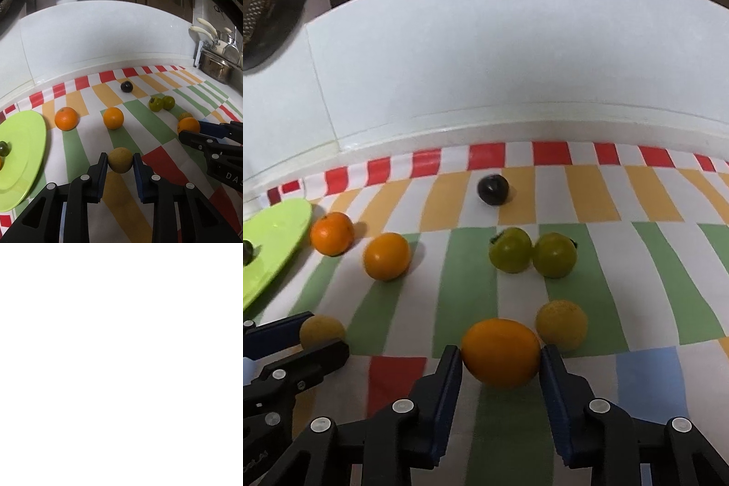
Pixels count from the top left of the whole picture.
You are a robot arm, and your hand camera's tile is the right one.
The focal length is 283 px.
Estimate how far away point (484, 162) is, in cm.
30.5
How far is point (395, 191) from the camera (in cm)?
29.0
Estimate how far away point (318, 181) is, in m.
0.325
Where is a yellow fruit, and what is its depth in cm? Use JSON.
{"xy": [562, 324], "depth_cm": 13.2}
